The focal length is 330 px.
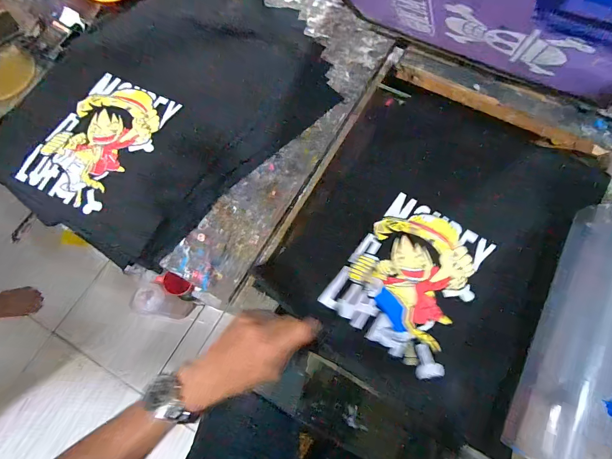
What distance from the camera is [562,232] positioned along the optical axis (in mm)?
482

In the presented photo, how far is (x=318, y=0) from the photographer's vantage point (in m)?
0.701

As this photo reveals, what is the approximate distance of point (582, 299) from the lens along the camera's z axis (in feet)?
1.401

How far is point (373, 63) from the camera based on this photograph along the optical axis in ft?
2.105

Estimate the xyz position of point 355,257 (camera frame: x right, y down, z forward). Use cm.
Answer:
(7.3, 4.2, 47.3)

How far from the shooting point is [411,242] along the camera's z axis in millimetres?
503

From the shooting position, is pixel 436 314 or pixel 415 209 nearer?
pixel 436 314

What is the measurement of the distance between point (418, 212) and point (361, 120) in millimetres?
204

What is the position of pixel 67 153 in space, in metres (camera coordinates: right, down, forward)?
(-0.394, -0.125, 0.581)

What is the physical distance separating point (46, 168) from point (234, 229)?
1.066ft

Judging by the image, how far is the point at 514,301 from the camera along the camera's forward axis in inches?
17.50

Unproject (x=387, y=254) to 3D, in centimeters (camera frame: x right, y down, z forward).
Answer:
(12.3, 3.7, 48.5)

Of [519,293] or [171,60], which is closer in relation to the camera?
[519,293]

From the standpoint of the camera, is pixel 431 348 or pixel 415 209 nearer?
pixel 431 348

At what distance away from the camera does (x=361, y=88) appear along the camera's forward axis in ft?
2.044

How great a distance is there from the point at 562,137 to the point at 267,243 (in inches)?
21.61

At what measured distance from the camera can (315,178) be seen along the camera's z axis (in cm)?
57.0

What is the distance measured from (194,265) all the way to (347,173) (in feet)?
0.985

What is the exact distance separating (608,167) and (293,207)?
54.4 centimetres

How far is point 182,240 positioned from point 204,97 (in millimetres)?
255

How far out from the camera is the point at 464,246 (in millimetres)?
497
